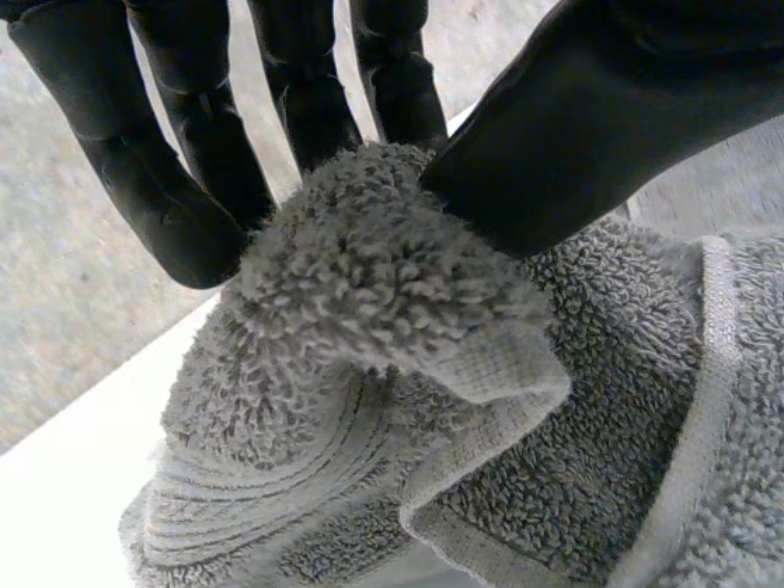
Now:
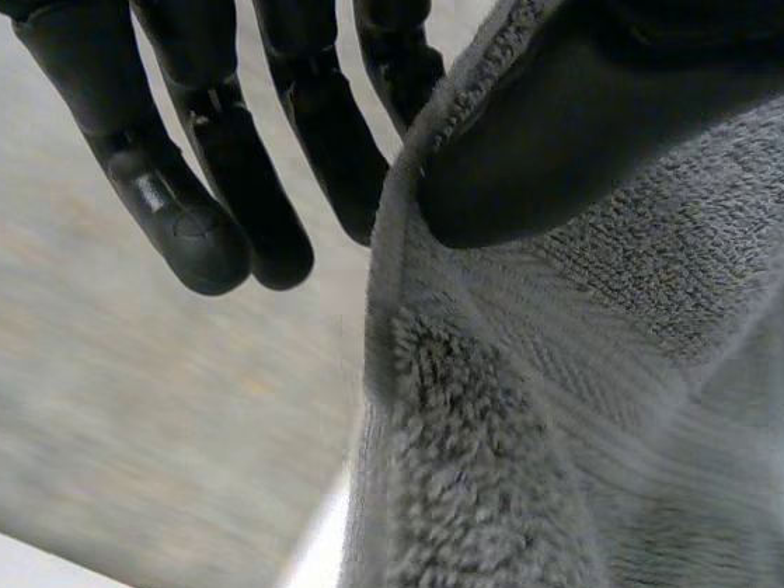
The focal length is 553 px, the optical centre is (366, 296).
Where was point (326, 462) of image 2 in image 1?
[11, 420]
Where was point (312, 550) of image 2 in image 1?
out of view
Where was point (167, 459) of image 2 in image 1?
out of view
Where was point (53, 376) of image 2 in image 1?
out of view
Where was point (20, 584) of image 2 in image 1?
out of view
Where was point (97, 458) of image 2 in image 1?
out of view
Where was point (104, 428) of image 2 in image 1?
out of view
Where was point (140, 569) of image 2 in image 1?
out of view
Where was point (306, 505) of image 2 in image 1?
out of view
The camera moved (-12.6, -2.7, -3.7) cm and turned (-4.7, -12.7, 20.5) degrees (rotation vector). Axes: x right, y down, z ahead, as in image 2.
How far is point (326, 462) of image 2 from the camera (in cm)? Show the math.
Same point in image 1: (11, 420)
Lens distortion: small
With the camera's turn undone = (11, 420) rotated by (4.7, 12.7, -20.5) degrees = (216, 447)
Disparity in x = 216 − 326 = -110 px
Pixels from centre = 216 − 366 = -150 px
Depth = (focal length × move right − pixels from centre × move ahead) / disparity = (553 × (-12.6) − (-150) × (-3.7)) / (-110) = (-6967.8 − 555) / (-110) = -7522.8 / (-110) = 68.4 cm
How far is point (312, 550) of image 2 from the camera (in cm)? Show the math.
Same point in image 1: out of view, so can't triangulate
Estimated depth ≈ 63.8 cm
